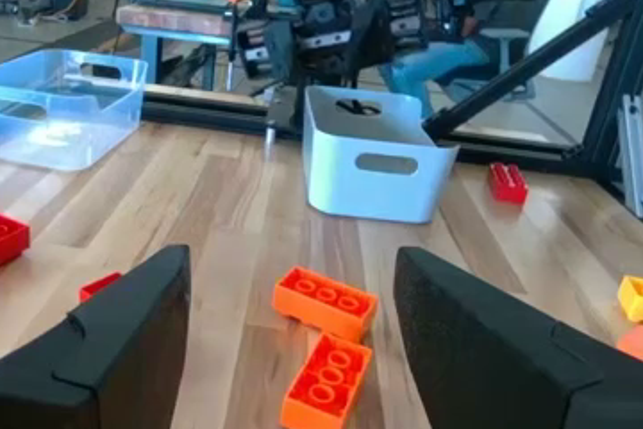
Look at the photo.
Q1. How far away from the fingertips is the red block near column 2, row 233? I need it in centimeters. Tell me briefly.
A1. Distance is 37.2 cm.

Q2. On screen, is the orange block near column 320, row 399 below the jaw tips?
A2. Yes.

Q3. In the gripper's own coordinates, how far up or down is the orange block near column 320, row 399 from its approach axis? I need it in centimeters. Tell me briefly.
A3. You'd move 16.5 cm down.

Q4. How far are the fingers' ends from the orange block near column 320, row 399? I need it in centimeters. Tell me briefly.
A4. Looks like 22.9 cm.

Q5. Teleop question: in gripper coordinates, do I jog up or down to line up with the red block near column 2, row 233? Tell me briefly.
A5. Move the gripper down.

